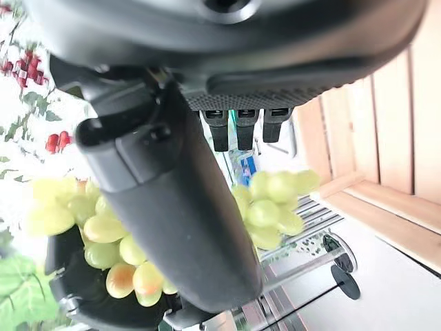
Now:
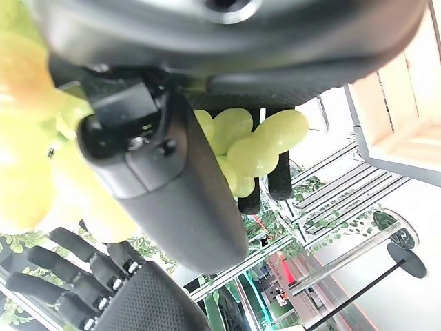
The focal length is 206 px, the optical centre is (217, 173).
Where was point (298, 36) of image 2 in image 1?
on the gripper
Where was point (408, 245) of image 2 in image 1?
[348, 269]
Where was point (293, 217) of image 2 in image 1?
hidden
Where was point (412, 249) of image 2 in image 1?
[351, 273]
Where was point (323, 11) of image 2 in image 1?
on the gripper
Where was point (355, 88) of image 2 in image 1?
[307, 138]
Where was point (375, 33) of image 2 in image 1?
on the gripper
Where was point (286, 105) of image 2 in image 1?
on the gripper
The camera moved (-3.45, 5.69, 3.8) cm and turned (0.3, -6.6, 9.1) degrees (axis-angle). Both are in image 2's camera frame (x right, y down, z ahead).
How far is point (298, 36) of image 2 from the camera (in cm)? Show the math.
Match in image 1: it moves with the camera, so can't triangulate
Depth by eye: about 4.8 cm
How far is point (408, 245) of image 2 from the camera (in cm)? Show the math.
Match in image 1: (348, 269)
Lens distortion: small
Corrected for the turn = (348, 269) rotated by (-0.3, 6.6, -9.1) degrees = (400, 253)
Shift in x = 400 - 408 = -8 px, too small to triangulate
Depth by eye: about 130.0 cm
